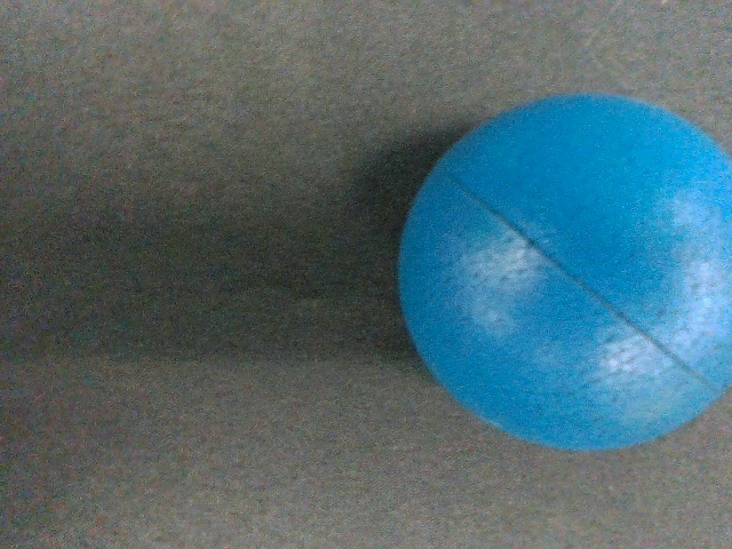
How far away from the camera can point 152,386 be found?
0.159 meters

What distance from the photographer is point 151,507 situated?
0.526 feet

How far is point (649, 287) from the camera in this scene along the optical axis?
9.6 centimetres

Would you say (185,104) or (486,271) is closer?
(486,271)

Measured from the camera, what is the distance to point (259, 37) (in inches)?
6.23

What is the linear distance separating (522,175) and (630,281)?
0.071 ft

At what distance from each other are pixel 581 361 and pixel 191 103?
0.345 ft

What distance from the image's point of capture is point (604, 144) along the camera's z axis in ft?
0.335

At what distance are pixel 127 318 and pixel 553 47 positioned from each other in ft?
0.374

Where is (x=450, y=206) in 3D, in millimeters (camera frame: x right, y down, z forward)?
(13, -11, 110)

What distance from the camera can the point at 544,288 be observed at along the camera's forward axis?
0.099 metres

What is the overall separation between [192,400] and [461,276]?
0.081m

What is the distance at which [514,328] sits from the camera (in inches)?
4.00

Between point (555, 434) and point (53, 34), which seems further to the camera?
point (53, 34)

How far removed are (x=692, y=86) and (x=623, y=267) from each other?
8.2 cm

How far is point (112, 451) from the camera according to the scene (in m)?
0.160

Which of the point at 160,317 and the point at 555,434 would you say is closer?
the point at 555,434

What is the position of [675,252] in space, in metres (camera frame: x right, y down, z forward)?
(0.042, -0.003, 0.097)

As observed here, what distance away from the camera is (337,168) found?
0.158 metres

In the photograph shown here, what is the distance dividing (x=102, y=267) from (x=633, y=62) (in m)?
0.128

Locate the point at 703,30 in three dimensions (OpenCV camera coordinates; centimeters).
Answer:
(7.5, -5.5, 15.7)
